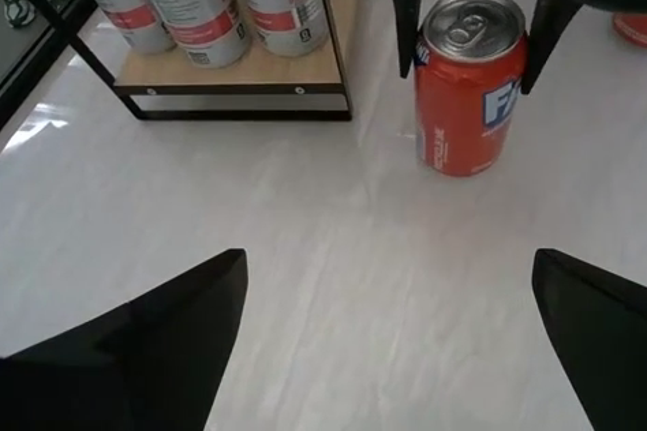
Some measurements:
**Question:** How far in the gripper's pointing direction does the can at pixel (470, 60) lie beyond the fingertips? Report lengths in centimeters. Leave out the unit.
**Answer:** 13.2

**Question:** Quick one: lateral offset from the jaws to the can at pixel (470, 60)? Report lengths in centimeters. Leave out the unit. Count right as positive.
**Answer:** +5.2

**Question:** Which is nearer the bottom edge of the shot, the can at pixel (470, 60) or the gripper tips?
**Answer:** the gripper tips

